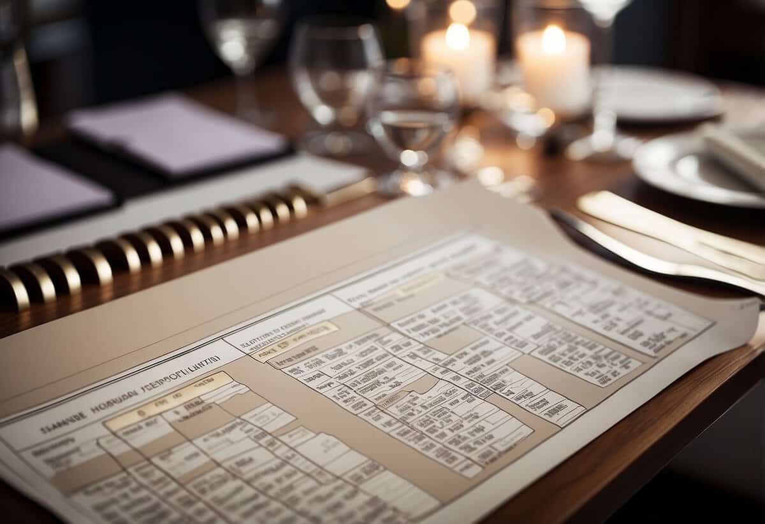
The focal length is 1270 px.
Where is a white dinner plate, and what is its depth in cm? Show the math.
Position in the image: (661, 95)
Endpoints: (604, 88), (722, 104)
Apparent size = √((722 - 604)² + (104 - 88)²) = 119 px
Physical size ≈ 12.7 cm
Distance = focal length × physical size / apparent size = 1270 × 12.7 / 119 = 135.5 cm
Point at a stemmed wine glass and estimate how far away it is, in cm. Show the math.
Position in the image: (335, 79)
Endpoints: (333, 16), (336, 155)
Apparent size = √((336 - 333)² + (155 - 16)²) = 139 px
Physical size ≈ 13.2 cm
Distance = focal length × physical size / apparent size = 1270 × 13.2 / 139 = 120.6 cm
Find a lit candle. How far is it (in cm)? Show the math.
Position in the image: (556, 69)
Endpoints: (539, 30), (577, 114)
Apparent size = √((577 - 539)² + (114 - 30)²) = 92 px
Physical size ≈ 8.8 cm
Distance = focal length × physical size / apparent size = 1270 × 8.8 / 92 = 121.5 cm
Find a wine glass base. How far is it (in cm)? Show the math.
Position in the image: (602, 149)
Endpoints: (566, 150), (639, 144)
Apparent size = √((639 - 566)² + (150 - 144)²) = 73 px
Physical size ≈ 7.1 cm
Distance = focal length × physical size / apparent size = 1270 × 7.1 / 73 = 123.5 cm
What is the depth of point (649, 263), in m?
0.98
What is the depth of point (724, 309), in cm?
92.7
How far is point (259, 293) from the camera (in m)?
0.92
